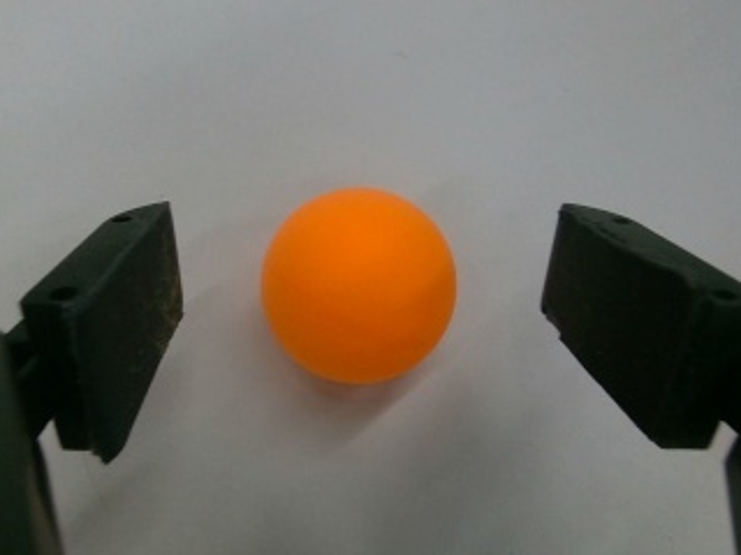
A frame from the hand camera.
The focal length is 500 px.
Query: Measure the width of the orange ball at (357,285) from the image.
(1) 3.2 inches (2) 14.0 inches (3) 1.5 inches (4) 6.7 inches
Result: 3
Query: Camera distance of the orange ball at (357,285)?
(1) 2.0 inches (2) 3.5 inches
Result: 2
